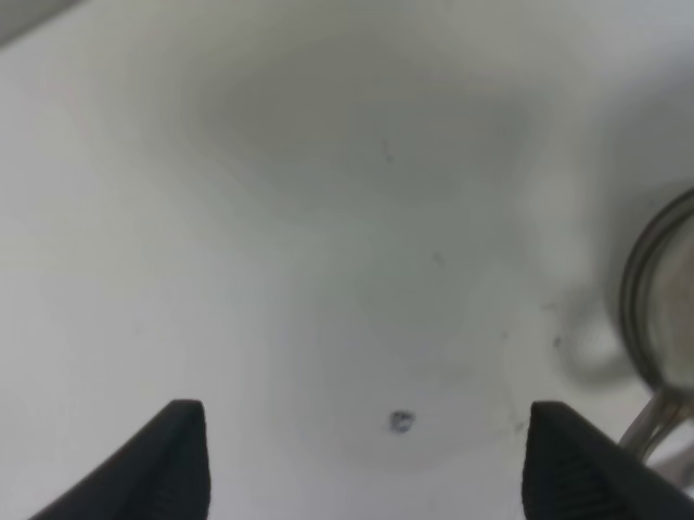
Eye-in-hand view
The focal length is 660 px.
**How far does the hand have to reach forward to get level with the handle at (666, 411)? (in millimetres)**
86 mm

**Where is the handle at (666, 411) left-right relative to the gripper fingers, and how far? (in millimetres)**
right 104 mm

